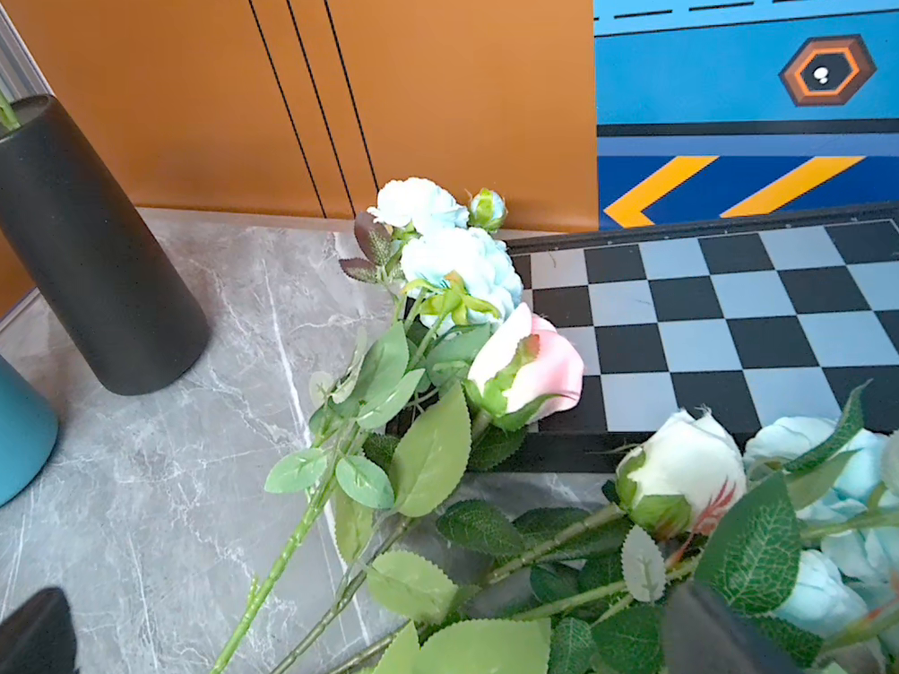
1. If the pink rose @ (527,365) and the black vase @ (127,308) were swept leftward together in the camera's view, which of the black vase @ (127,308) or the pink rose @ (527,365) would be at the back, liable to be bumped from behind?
the pink rose
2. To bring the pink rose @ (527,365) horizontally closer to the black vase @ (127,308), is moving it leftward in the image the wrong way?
no
